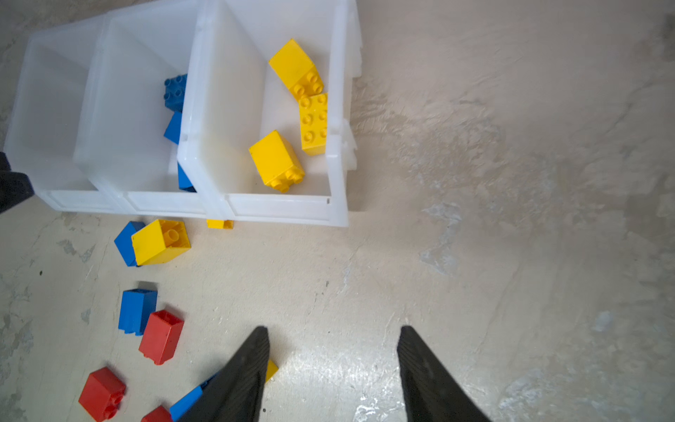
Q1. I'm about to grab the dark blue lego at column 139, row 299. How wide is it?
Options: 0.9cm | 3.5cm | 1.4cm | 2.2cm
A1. 3.5cm

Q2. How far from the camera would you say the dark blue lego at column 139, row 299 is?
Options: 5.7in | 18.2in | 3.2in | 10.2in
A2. 10.2in

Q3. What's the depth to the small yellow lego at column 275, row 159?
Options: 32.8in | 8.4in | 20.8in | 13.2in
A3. 8.4in

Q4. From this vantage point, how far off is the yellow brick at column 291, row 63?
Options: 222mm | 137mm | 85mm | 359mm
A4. 222mm

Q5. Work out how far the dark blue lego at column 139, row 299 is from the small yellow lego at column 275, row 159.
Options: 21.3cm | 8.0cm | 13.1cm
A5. 21.3cm

